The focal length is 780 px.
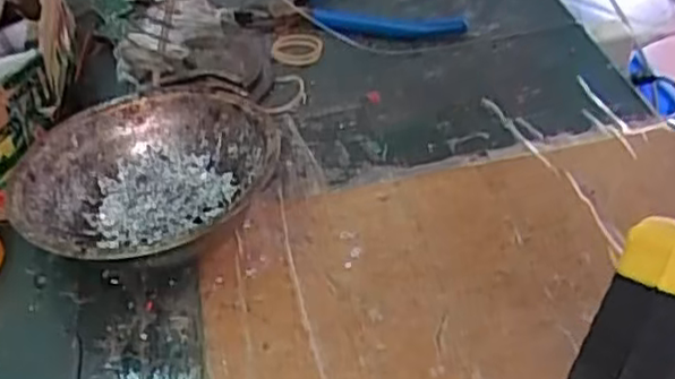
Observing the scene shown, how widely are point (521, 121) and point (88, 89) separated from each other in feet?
0.902

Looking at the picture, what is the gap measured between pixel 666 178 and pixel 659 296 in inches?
9.42

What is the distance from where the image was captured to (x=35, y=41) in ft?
1.458

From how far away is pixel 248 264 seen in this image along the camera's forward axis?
0.370 metres

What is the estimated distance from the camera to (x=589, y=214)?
37.5 centimetres

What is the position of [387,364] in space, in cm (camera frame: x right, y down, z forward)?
(2.1, 7.3, 31.8)

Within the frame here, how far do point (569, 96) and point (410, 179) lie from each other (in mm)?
120

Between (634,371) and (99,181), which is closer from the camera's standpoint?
(634,371)

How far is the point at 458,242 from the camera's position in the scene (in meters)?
0.369

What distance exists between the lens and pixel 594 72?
472mm

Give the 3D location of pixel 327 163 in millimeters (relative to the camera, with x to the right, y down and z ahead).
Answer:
(-5, -14, 432)

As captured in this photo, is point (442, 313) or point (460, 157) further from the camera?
point (460, 157)

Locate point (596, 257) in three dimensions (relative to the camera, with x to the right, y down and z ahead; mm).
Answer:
(120, 32, 354)

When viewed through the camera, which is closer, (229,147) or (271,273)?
(271,273)

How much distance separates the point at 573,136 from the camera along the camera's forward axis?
427 mm

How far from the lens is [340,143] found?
1.462 ft

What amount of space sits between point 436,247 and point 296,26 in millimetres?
232

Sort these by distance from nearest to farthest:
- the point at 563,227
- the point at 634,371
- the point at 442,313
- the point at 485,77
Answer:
the point at 634,371
the point at 442,313
the point at 563,227
the point at 485,77

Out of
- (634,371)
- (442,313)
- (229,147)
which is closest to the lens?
(634,371)

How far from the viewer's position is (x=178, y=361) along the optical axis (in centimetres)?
33.5

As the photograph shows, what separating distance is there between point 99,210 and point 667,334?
1.019 ft

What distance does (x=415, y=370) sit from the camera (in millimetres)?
315

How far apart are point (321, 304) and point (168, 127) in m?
0.147
